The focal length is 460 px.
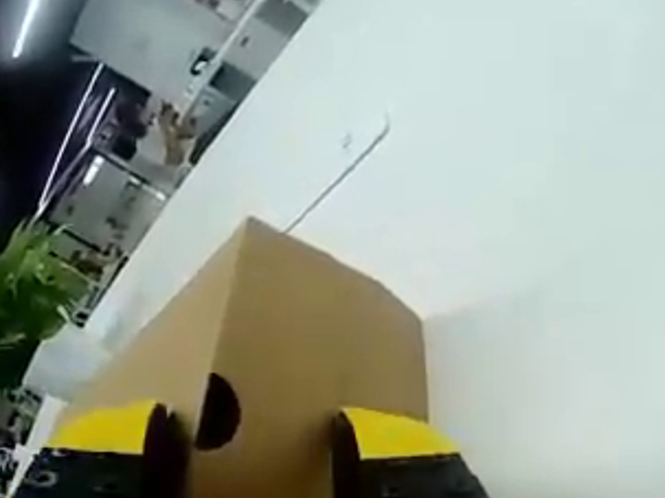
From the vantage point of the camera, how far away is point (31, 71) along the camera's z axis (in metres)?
3.80

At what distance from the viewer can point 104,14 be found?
394.6 centimetres

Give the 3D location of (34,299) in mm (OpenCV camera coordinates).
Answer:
(-479, 94, 635)

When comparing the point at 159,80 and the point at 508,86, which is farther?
the point at 159,80

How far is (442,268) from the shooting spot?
8.32 inches

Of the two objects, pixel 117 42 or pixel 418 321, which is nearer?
pixel 418 321

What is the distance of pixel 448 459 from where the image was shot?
0.295 feet

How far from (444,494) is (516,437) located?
0.235 feet

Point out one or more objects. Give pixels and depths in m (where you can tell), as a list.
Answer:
- green plant (5, 308): 0.599 m
- shoe box (312, 308): 0.152 m
- white table (637, 110)

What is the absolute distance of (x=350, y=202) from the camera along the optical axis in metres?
0.32

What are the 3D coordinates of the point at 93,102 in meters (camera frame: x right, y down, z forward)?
(-2.593, -1.615, 4.387)

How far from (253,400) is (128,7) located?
5.07 metres

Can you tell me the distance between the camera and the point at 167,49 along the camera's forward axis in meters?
4.23

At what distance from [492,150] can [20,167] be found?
543.8cm

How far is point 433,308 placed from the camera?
203mm

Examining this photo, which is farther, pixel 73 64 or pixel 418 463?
pixel 73 64

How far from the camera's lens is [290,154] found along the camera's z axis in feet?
1.56

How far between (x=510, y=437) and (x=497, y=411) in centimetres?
1.2
